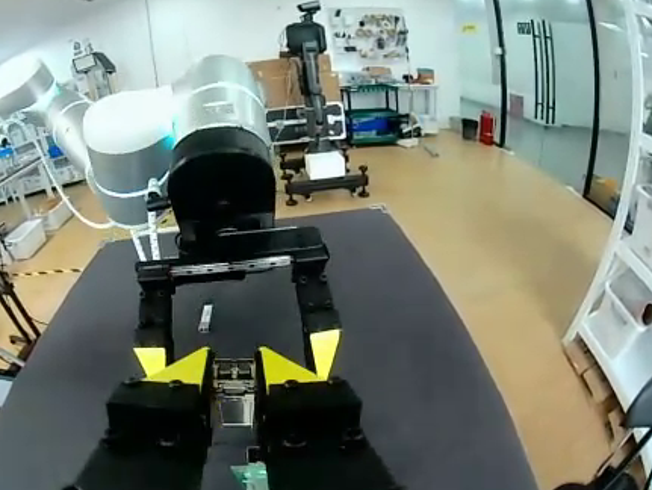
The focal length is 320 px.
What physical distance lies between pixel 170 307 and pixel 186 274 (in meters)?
0.03

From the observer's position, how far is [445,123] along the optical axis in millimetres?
4331

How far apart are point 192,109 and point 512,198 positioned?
2807mm

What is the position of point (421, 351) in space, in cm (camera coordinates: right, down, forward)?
(13.0, 13.6, 38.9)

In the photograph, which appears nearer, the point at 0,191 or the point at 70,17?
the point at 70,17

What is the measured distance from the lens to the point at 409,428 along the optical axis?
0.30 metres

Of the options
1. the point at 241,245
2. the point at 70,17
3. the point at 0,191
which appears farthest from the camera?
the point at 0,191

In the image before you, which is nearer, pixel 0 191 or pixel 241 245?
pixel 241 245

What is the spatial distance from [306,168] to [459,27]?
356.1cm

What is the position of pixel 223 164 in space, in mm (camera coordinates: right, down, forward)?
(-57, -46, 169)

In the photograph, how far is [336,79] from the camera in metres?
3.04

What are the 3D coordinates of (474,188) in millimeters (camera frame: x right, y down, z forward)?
(1350, -479, 2613)

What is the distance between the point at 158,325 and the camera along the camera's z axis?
17.2 cm

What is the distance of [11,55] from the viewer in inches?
88.03

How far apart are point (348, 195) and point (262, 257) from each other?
7.845ft

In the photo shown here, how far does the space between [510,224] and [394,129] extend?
2.12 meters

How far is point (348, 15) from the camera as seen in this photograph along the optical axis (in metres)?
3.27

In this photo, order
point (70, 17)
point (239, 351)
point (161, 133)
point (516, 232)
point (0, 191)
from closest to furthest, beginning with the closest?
point (161, 133) < point (239, 351) < point (516, 232) < point (70, 17) < point (0, 191)

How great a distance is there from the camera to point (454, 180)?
108.53 inches

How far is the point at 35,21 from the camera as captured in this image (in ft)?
6.36

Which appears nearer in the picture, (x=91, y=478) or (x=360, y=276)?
(x=91, y=478)

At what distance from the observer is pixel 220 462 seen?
0.26 m

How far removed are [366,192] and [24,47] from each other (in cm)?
485.1
